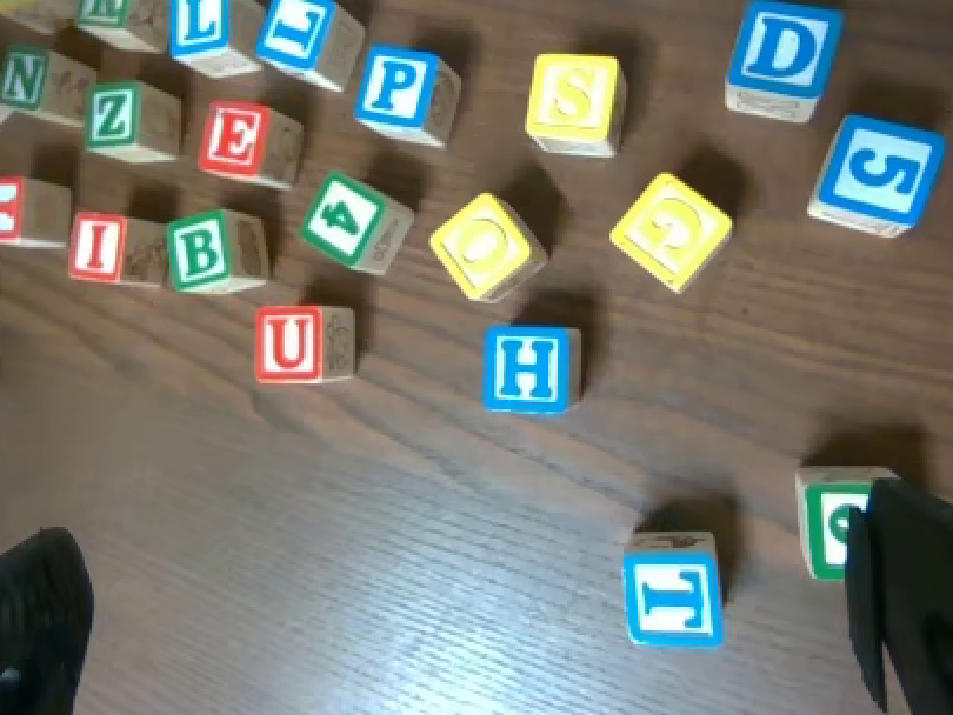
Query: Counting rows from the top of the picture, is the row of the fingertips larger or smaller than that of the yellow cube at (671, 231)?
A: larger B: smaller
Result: A
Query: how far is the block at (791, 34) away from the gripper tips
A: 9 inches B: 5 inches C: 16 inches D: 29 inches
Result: A
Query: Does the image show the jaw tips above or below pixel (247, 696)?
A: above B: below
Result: A
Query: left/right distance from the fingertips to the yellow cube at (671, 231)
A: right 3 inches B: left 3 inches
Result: A
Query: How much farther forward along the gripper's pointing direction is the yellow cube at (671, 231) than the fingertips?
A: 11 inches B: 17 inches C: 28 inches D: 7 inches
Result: D
